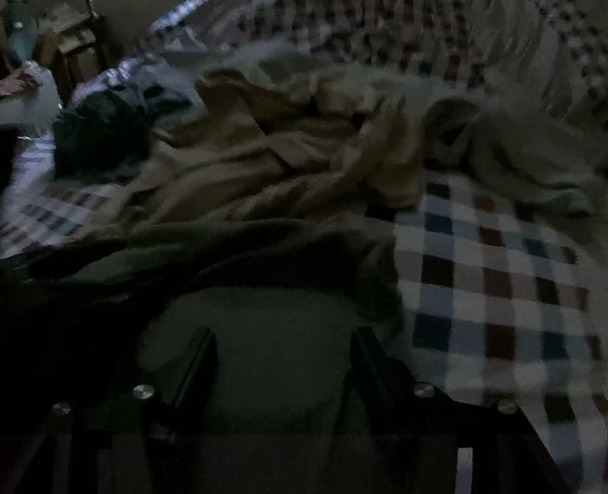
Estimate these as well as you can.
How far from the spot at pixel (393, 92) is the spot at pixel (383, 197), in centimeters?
23 cm
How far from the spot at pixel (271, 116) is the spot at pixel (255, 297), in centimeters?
20 cm
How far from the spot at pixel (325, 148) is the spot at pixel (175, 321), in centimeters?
19 cm
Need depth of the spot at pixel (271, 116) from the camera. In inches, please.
11 in
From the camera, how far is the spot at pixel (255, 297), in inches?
6 in
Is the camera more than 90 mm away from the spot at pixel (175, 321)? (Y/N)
Y
